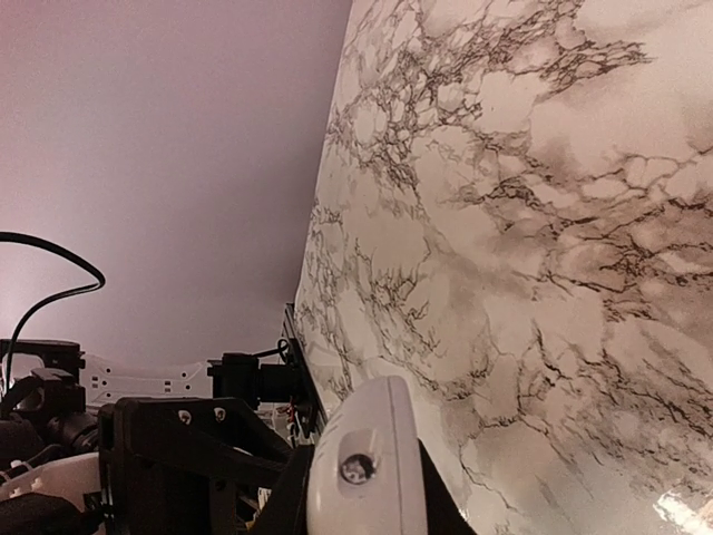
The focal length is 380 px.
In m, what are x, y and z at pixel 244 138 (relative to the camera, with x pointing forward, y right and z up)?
(0.651, -0.186, 0.227)

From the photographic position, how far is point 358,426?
0.064 metres

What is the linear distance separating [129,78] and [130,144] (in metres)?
0.123

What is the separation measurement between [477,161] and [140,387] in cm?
48.3

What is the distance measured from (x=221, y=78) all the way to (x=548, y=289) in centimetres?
64.7

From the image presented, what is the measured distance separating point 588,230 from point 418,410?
17.8 cm

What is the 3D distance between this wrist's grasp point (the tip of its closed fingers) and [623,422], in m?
0.107

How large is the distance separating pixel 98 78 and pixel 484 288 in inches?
28.08

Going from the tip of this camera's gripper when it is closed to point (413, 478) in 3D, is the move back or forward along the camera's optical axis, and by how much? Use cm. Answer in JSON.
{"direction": "back", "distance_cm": 3.4}

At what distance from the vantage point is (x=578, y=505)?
12.2 centimetres

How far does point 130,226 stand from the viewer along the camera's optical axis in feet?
2.086

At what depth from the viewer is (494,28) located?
0.207 metres

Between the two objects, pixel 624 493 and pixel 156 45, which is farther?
pixel 156 45

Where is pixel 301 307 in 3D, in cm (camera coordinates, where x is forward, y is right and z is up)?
(64.8, -7.9, -7.1)

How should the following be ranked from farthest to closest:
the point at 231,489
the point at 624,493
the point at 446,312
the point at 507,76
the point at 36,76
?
1. the point at 36,76
2. the point at 446,312
3. the point at 507,76
4. the point at 231,489
5. the point at 624,493

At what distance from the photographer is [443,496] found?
0.066m

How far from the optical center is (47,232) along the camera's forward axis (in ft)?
1.922

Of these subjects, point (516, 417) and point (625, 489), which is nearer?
point (625, 489)

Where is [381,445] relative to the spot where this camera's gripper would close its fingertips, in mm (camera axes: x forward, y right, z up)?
(-33, 4, 20)

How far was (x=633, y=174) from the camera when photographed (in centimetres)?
12.1

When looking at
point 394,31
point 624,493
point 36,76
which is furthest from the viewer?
point 36,76

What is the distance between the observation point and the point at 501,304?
19.5 cm

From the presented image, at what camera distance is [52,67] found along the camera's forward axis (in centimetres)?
49.9

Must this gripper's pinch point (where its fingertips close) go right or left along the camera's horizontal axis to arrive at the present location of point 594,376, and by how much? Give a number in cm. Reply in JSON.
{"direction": "right", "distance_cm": 10.0}

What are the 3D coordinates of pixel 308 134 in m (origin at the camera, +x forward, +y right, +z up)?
(0.679, -0.073, 0.240)

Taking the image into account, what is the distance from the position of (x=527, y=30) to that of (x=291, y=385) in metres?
0.539
